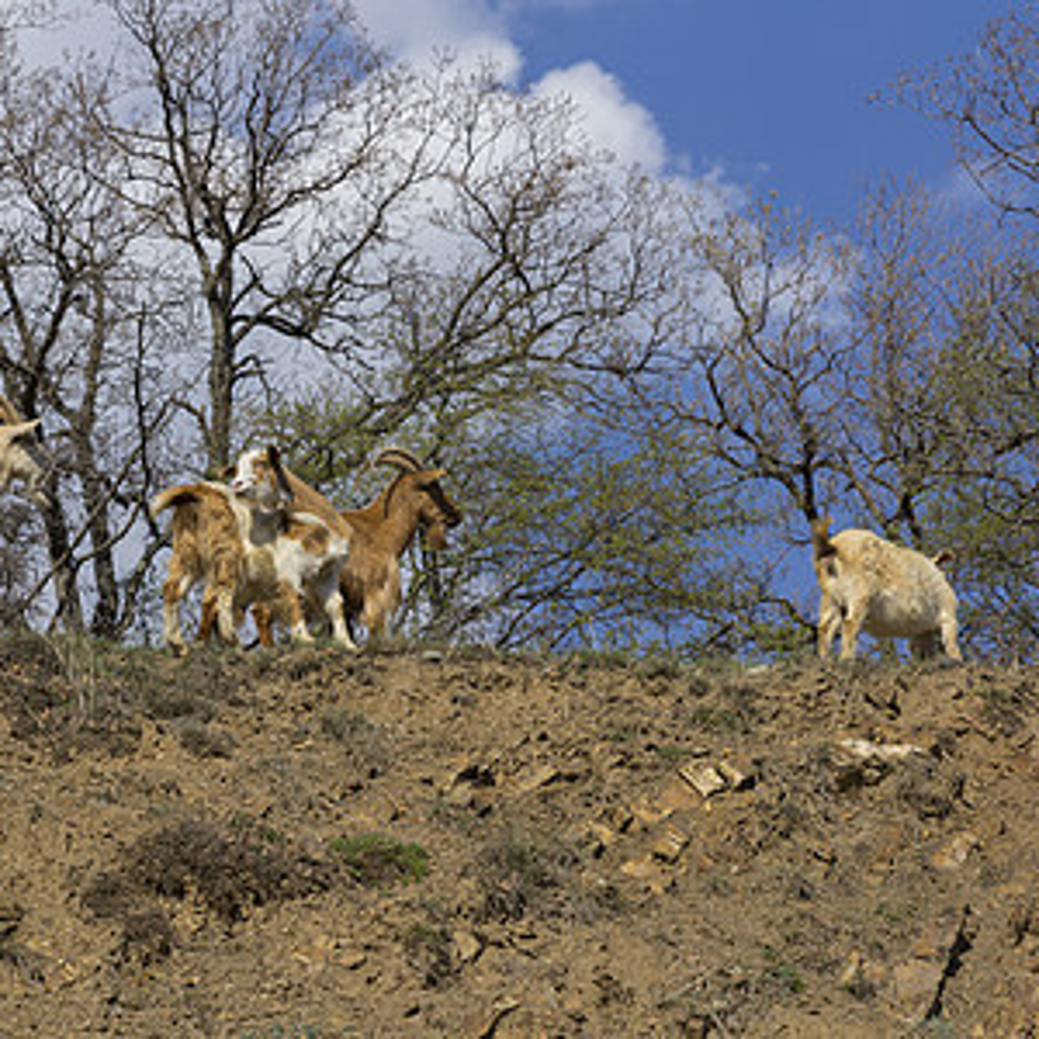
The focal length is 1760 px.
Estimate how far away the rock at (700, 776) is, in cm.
1316.4
